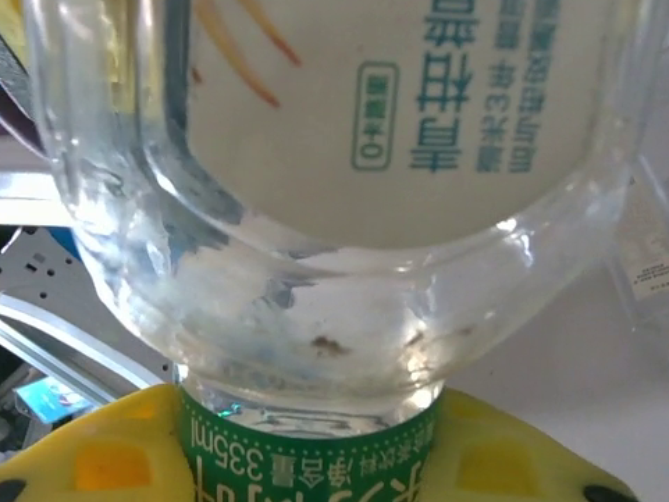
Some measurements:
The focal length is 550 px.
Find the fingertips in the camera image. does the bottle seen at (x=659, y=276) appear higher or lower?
In the camera image, the bottle seen at (x=659, y=276) appears higher than the fingertips.
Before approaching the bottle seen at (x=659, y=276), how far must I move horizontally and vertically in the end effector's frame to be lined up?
Shift 242 mm right and 122 mm down.
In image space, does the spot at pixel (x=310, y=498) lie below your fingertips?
Yes.
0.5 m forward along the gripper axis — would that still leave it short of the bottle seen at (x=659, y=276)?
no
